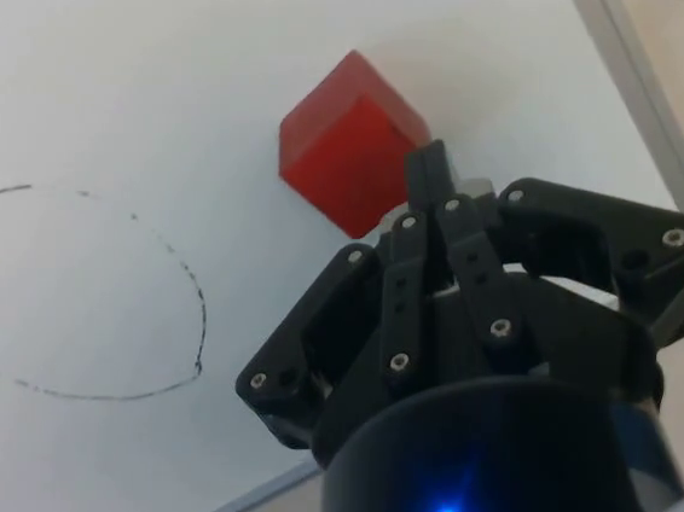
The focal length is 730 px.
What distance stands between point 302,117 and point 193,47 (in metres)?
0.06

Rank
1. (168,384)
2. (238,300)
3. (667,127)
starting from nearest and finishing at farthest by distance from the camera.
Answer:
(667,127)
(238,300)
(168,384)

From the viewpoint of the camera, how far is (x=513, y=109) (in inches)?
13.61

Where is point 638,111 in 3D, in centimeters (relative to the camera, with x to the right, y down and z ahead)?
(14.1, -6.9, 35.4)

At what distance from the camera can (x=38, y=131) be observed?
0.34 meters

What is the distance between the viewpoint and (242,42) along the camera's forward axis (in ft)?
1.05

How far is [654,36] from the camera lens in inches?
13.09

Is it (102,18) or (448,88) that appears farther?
(448,88)

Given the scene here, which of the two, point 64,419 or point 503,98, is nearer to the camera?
point 503,98

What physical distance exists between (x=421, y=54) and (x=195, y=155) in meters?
0.11

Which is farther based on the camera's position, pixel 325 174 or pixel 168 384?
pixel 168 384

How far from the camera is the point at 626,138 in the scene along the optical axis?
1.180ft

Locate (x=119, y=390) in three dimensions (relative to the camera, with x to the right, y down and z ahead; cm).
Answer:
(-13.3, 8.0, 43.8)

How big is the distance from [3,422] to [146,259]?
0.16m

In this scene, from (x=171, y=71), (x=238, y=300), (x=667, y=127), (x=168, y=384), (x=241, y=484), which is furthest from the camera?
(x=241, y=484)

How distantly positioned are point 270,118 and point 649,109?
180mm

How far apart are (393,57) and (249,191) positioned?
94 millimetres

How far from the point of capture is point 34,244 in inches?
14.67

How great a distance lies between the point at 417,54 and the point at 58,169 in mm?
174

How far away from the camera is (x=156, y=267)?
15.18 inches

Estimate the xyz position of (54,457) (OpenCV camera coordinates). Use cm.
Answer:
(-18.3, 12.8, 47.0)

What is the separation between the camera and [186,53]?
320mm

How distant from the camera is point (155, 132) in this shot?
0.34m
